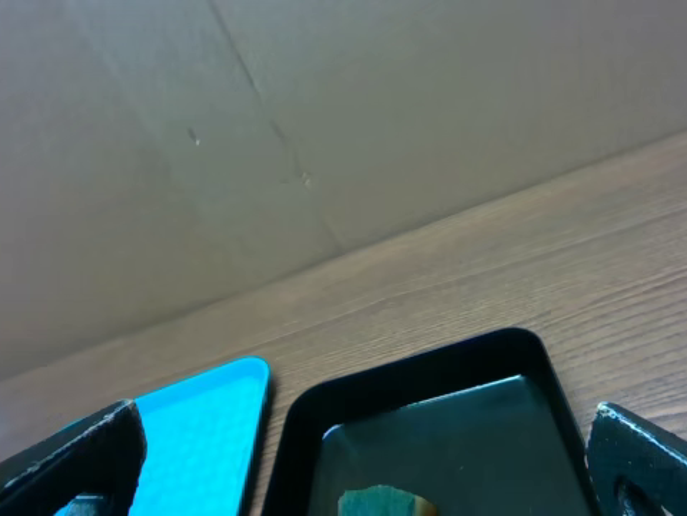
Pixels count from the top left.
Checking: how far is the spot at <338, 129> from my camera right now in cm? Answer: About 57.9 cm
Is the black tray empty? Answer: No, it has a small greenish object in it.
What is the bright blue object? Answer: a blue tray
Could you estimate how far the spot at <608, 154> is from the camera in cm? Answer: About 55.5 cm
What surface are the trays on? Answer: a wood-grain surface
